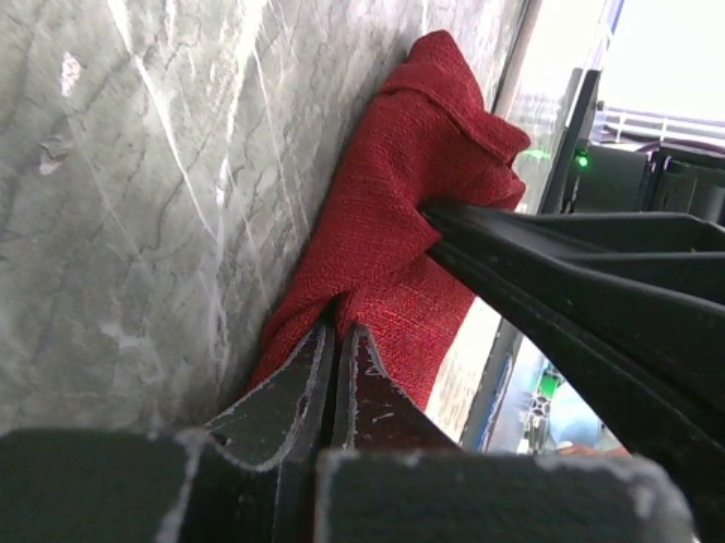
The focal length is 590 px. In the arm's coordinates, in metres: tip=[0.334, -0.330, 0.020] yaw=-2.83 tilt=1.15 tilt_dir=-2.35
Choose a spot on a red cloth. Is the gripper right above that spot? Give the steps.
Red cloth: pixel (425, 143)
Where the gripper would land: (342, 335)
Offset right in the picture ≈ 0.032 m
Offset up in the picture ≈ 0.043 m
Picture right, in the arm's axes = (cos(yaw), sin(yaw)) = (cos(-2.83), sin(-2.83)) = (-0.952, -0.307)
Picture up, in the arm's axes = (-sin(yaw), cos(yaw)) = (0.307, -0.952)
Move = offset right × picture right + offset up × picture up = 0.032 × (-0.952, -0.307) + 0.043 × (0.307, -0.952) = (-0.017, -0.051) m
Target = tip + move = (0.334, -0.330) + (-0.017, -0.051) = (0.317, -0.381) m
Distance to move = √((-0.017)² + (-0.051)²) = 0.054 m
Lined up (within 0.02 m)? 0.054 ≥ 0.02, so no
